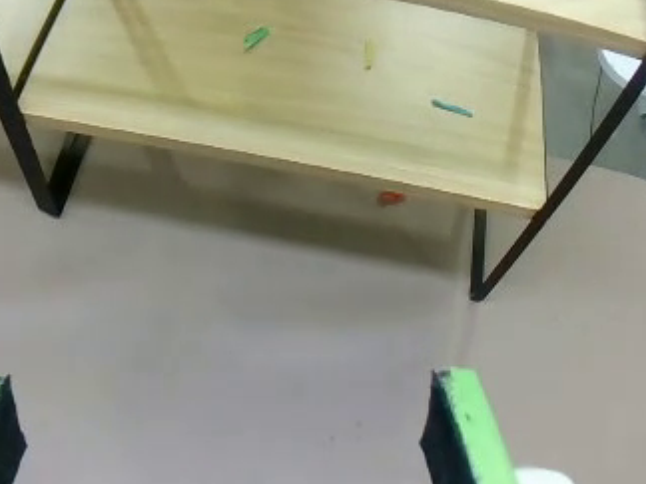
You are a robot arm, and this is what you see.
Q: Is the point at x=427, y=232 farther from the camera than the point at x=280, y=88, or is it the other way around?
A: The point at x=427, y=232 lies farther out.
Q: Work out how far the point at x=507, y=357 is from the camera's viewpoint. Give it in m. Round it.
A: Roughly 0.63 m.
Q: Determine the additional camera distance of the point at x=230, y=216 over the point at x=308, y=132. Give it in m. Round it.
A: That's about 0.14 m.
